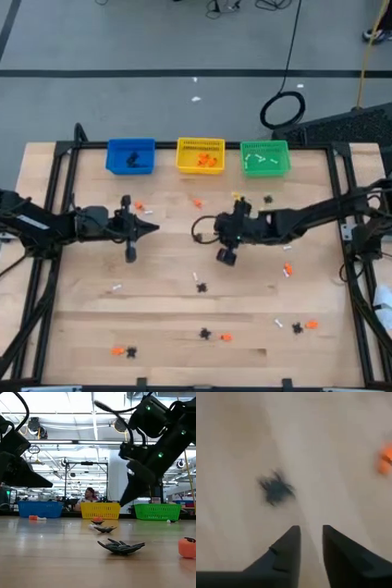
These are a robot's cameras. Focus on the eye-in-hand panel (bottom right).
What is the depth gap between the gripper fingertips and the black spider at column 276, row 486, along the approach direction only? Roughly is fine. 7 cm more.
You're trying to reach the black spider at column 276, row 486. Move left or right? Confirmed: left.
